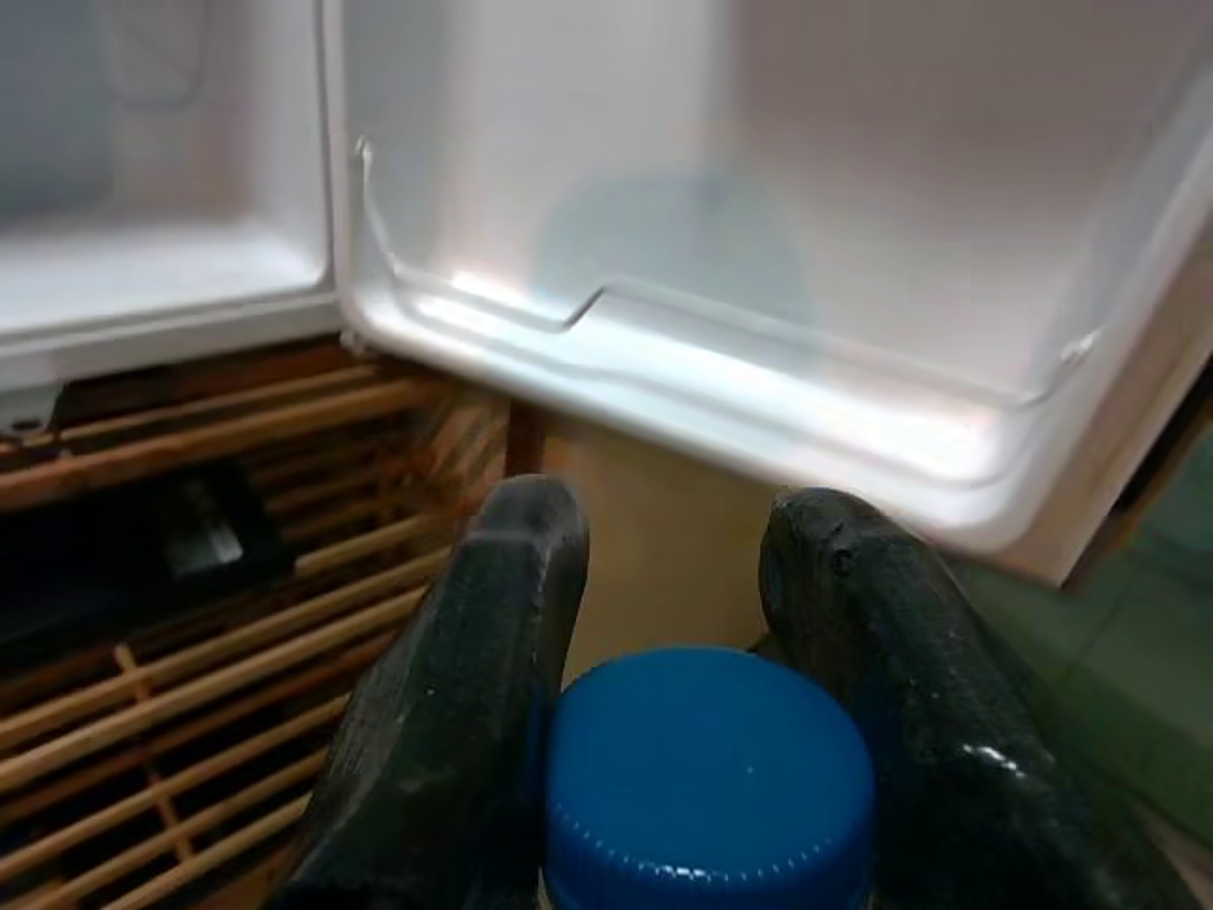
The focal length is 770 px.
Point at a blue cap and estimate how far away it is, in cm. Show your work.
Pixel: (706, 770)
Endpoints: (548, 778), (872, 778)
Span in the image = 872 - 548 = 324 px
Physical span ≈ 2.7 cm
Distance from the camera = focal length · physical span / span in the image = 770 · 2.7 / 324 = 6.4 cm
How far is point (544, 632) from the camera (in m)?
0.068
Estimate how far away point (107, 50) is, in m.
0.492
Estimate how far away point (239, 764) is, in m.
0.590
